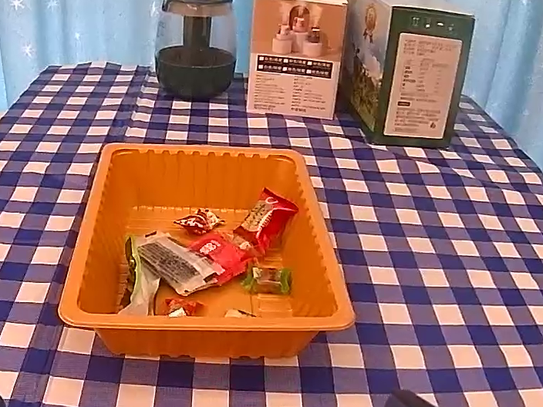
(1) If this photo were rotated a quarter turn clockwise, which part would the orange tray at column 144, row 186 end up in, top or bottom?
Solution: top
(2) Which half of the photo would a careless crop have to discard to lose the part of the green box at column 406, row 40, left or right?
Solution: right
